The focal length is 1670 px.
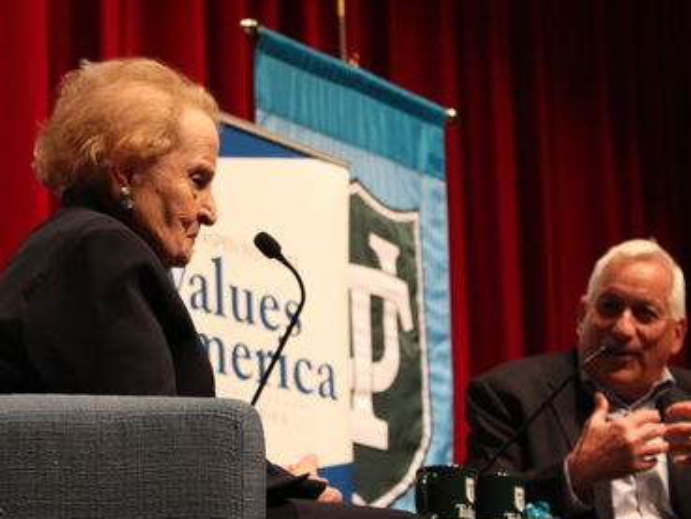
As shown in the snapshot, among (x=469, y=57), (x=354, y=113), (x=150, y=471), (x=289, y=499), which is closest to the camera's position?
(x=150, y=471)

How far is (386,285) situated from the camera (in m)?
4.01

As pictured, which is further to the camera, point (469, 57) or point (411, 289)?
point (469, 57)

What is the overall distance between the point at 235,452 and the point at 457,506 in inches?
35.8

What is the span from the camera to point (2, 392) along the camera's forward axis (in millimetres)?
1882

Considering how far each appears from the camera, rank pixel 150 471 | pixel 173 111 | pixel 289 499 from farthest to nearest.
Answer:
pixel 173 111 > pixel 289 499 > pixel 150 471

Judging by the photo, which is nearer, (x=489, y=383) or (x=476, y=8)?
(x=489, y=383)

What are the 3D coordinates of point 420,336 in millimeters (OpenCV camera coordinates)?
(184, 188, 4085)

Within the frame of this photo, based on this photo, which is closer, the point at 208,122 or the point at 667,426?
the point at 208,122

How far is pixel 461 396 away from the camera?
488 cm

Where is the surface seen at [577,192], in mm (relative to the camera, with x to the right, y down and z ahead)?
(758, -220, 5448)

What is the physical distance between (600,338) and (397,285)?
85 cm

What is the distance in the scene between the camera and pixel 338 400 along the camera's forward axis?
3542 millimetres

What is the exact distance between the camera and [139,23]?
13.4ft

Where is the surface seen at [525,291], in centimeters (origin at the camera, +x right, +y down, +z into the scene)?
(57, 10, 524)

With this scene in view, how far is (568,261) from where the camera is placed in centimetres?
538

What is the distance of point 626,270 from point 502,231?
1741mm

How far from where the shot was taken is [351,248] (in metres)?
3.91

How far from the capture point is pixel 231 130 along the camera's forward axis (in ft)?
11.1

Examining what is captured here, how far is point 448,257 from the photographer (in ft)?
15.3

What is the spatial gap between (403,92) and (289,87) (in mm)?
456

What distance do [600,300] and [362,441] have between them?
0.76 metres

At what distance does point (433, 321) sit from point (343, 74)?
2.39 feet
